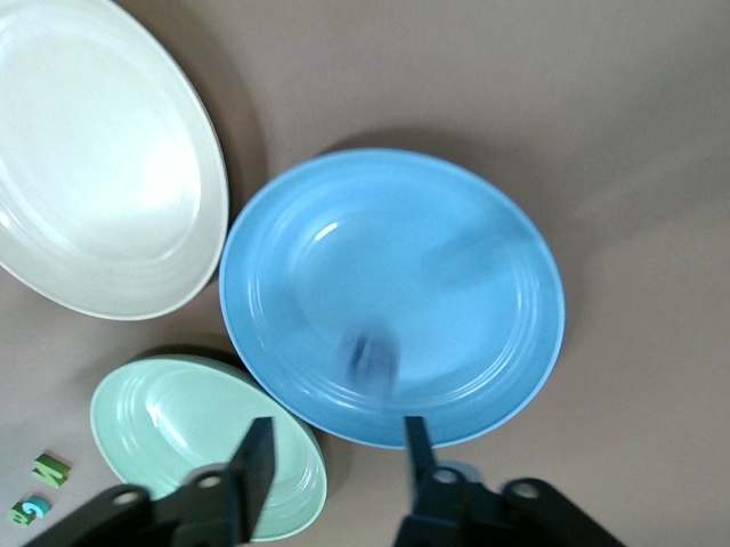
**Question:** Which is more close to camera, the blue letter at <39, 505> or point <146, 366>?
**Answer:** Point <146, 366> is closest.

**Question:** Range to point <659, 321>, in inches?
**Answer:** 10 in from the camera.

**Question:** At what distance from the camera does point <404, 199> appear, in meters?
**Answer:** That's 0.24 m.

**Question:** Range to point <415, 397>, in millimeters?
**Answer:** Approximately 289 mm.

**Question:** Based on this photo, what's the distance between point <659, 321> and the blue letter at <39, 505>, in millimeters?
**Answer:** They're about 614 mm apart.

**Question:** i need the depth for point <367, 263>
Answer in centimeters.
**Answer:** Its depth is about 26 cm.

